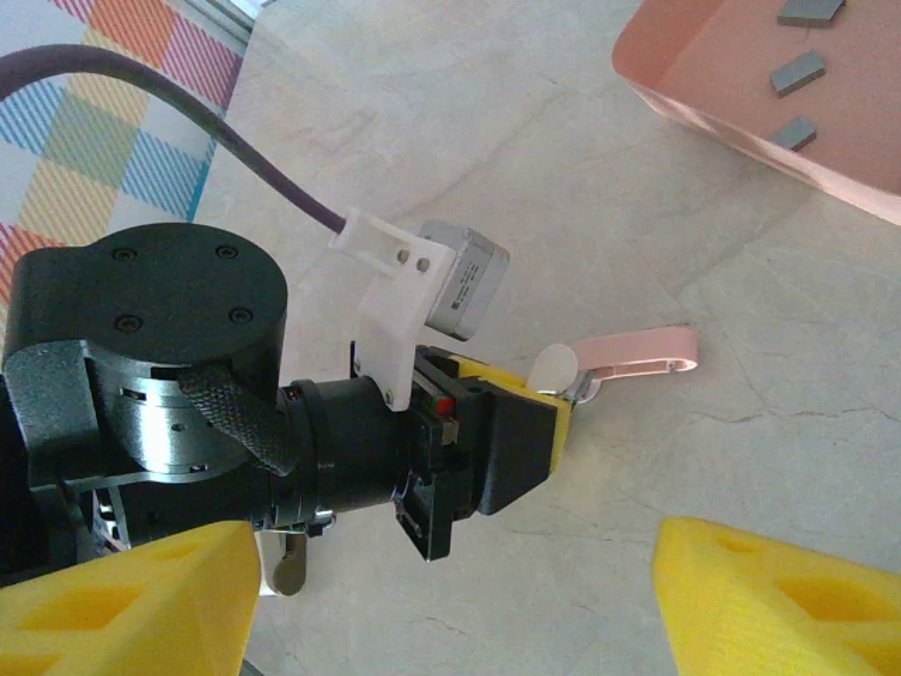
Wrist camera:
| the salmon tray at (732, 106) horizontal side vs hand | right |
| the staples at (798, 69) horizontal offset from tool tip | right: 171 mm |
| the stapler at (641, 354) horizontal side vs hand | right |
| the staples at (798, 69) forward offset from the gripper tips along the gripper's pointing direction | 231 mm |
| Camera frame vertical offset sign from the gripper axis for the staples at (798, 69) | up |
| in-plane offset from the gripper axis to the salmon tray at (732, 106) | right: 149 mm; up: 55 mm |
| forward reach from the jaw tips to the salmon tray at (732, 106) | 245 mm |
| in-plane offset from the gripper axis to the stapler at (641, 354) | right: 90 mm; down: 48 mm |
